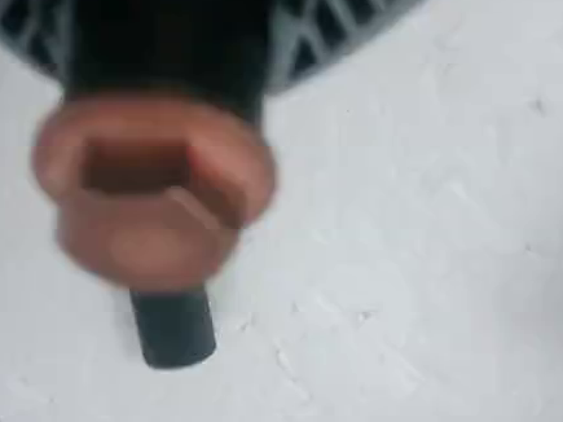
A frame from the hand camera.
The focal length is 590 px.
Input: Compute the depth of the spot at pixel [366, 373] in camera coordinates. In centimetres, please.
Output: Close to 25.7 centimetres.
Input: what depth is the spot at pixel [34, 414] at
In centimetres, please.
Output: 26.2 centimetres.
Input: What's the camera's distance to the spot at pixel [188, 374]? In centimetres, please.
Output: Approximately 26.3 centimetres.
